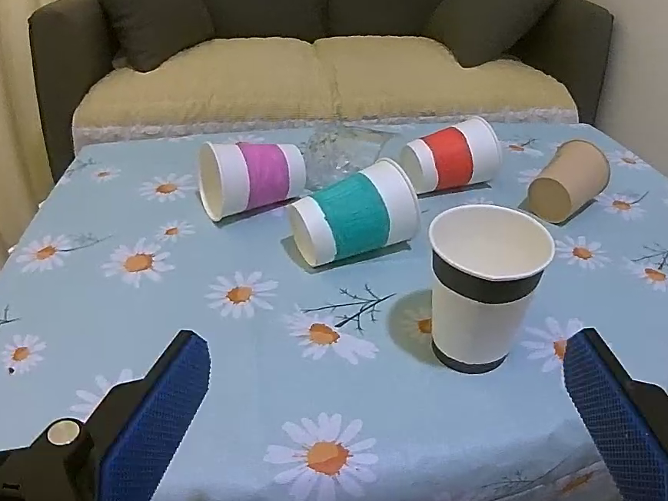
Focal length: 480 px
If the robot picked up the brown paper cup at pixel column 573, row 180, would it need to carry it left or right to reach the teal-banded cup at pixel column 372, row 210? Left
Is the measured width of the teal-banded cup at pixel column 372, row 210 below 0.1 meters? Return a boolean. True
